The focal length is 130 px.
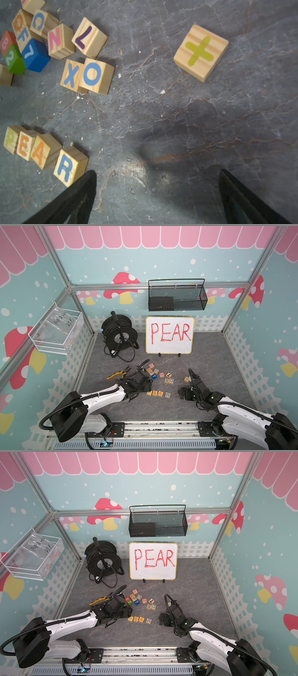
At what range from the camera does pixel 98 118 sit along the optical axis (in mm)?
149

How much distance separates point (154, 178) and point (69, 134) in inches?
4.75

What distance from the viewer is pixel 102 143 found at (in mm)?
145

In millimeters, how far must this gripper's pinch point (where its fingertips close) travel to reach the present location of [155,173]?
23

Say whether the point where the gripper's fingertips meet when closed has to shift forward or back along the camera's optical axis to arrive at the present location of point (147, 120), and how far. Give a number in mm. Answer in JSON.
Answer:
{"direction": "forward", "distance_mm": 27}

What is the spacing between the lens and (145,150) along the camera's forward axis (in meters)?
0.12

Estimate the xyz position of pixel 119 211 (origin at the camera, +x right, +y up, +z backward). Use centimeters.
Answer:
(-2.9, -9.4, -13.3)

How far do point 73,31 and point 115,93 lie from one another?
10.8 cm

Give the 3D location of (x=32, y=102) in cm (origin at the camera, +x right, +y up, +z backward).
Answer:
(-17.7, 1.3, -20.4)

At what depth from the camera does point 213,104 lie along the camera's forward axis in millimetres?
100

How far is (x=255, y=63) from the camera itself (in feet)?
0.29

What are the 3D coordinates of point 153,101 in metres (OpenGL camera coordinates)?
(0.004, 0.010, -0.122)

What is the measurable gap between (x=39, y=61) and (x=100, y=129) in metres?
0.14

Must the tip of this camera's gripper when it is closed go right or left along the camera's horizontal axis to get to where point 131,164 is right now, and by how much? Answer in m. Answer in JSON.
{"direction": "left", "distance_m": 0.024}

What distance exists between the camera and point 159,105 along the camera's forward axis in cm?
11.9

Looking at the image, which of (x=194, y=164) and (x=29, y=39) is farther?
(x=29, y=39)

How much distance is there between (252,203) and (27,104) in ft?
0.95

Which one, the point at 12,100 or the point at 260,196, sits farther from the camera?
the point at 12,100

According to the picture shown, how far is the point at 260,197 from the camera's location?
0.09 meters

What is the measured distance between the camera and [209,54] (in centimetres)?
8.9

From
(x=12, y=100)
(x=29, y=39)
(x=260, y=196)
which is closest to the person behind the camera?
(x=260, y=196)

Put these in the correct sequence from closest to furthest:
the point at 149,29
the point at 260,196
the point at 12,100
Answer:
the point at 260,196
the point at 149,29
the point at 12,100

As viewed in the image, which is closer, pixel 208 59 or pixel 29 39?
pixel 208 59

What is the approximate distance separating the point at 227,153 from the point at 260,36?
0.09m

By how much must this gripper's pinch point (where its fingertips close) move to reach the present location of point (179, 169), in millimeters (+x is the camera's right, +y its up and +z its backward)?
(20, 1, -13)

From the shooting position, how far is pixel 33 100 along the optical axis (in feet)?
0.67

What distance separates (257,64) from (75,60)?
7.74 inches
